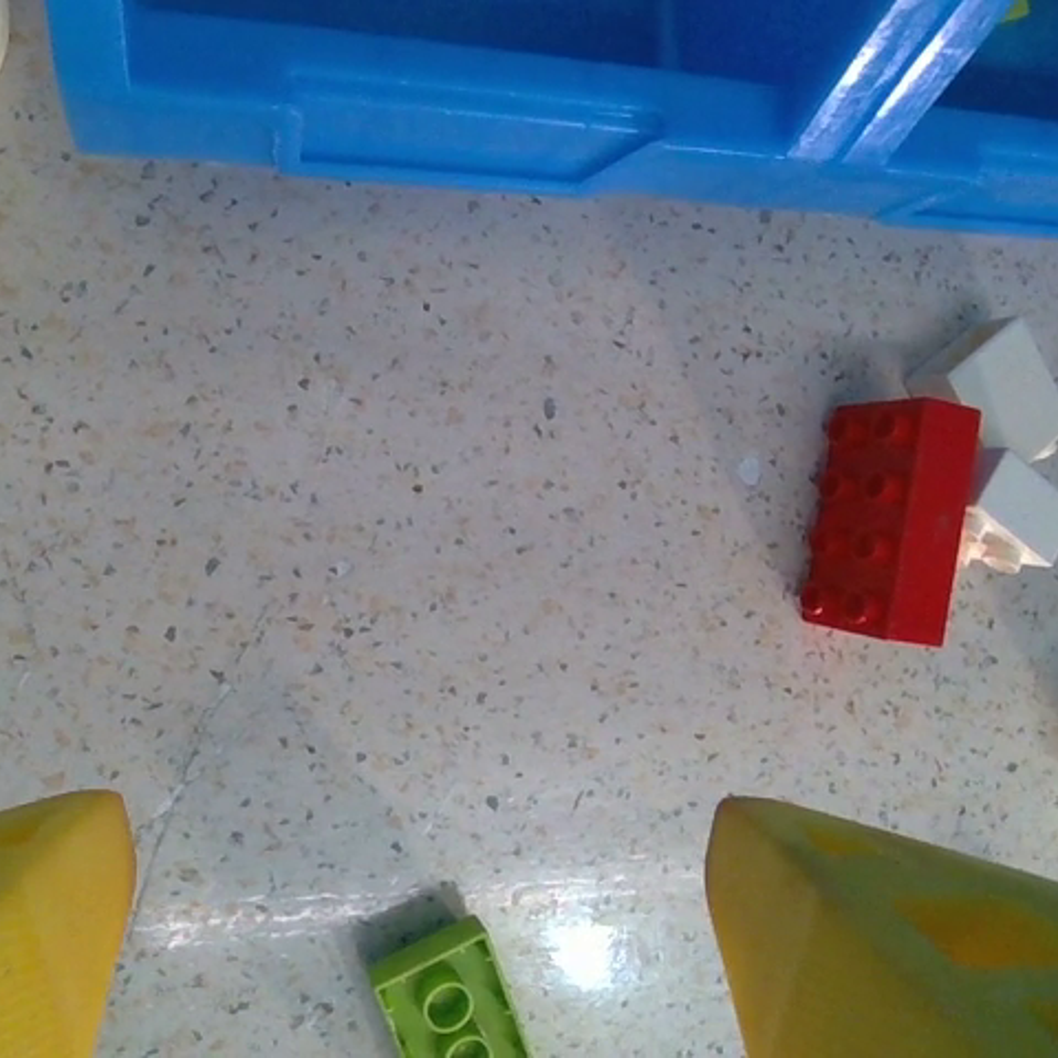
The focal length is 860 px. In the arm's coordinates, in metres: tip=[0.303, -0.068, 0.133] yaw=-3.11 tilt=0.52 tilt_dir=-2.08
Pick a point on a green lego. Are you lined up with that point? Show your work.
Green lego: at (441, 992)
Spot straight below the gripper: (278, 652)
Gap right in the image ≈ 0.039 m
Gap up in the image ≈ -0.088 m
Image right, in the arm's axes = (cos(yaw), sin(yaw)) = (cos(-3.11), sin(-3.11)) = (-1.000, -0.032)
Image up, in the arm's axes = (-sin(yaw), cos(yaw)) = (0.032, -1.000)
Move = gap right × image right + gap up × image up = 0.039 × (-1.000, -0.032) + (-0.088) × (0.032, -1.000) = (-0.042, 0.087) m
Goal = tip + move = (0.303, -0.068) + (-0.042, 0.087) = (0.261, 0.019) m
Distance to move = √((-0.042)² + 0.087²) = 0.097 m
Lined up (within 0.02 m)? 0.097 ≥ 0.02, so no
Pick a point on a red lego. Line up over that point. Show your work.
Red lego: at (882, 541)
Spot straight below the gripper: (278, 652)
Gap right in the image ≈ 0.153 m
Gap up in the image ≈ 0.027 m
Image right, in the arm's axes = (cos(yaw), sin(yaw)) = (cos(-3.11), sin(-3.11)) = (-1.000, -0.032)
Image up, in the arm's axes = (-sin(yaw), cos(yaw)) = (0.032, -1.000)
Move = gap right × image right + gap up × image up = 0.153 × (-1.000, -0.032) + 0.027 × (0.032, -1.000) = (-0.152, -0.032) m
Goal = tip + move = (0.303, -0.068) + (-0.152, -0.032) = (0.151, -0.100) m
Distance to move = √((-0.152)² + (-0.032)²) = 0.155 m
Lined up before the move (within 0.02 m)? 0.155 ≥ 0.02, so no
